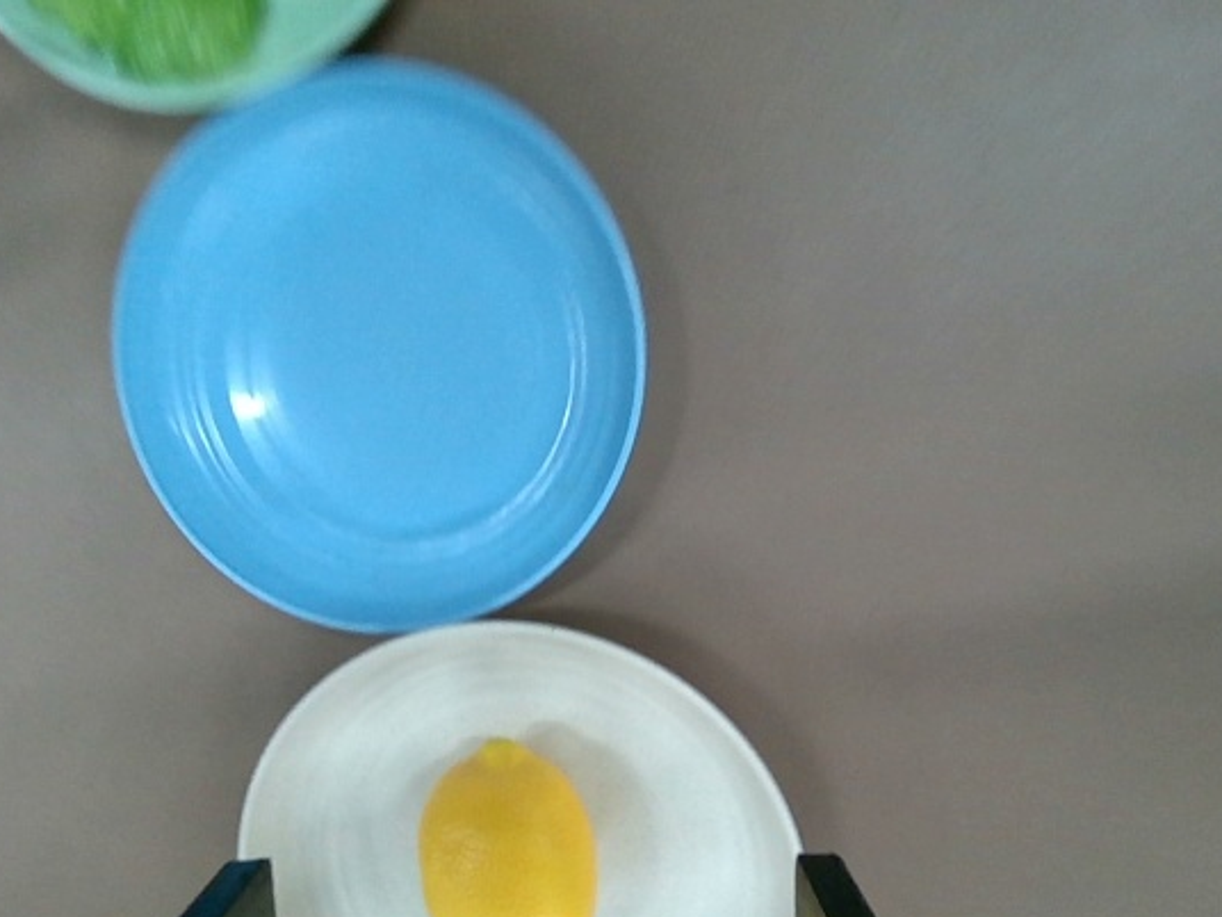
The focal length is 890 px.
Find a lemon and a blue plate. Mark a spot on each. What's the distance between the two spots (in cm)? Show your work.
Lemon: at (509, 865), depth ≈ 29.6 cm
Blue plate: at (377, 325), depth ≈ 32.9 cm
Offset in the image plane ≈ 19.7 cm
Depth offset = 32.9 − 29.6 = 3.3 cm
Distance = √(offset in the image plane² + depth offset²) = √(19.7² + 3.3²) = 20.0 cm
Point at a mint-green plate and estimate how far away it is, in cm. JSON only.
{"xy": [306, 35], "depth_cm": 30.3}
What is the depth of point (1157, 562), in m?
0.310
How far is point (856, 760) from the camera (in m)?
0.337
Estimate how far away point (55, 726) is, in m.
0.386
